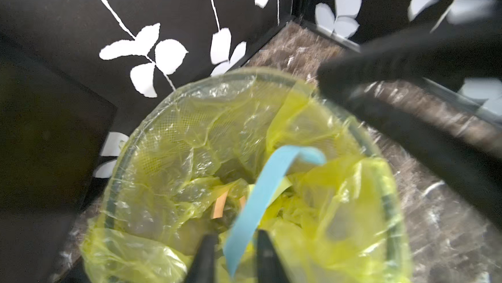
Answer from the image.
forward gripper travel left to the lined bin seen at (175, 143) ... 0.146 metres
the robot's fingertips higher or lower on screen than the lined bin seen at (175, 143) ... Lower
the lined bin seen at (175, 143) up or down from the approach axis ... Down
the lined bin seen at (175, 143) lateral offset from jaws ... Left: 0.069 metres
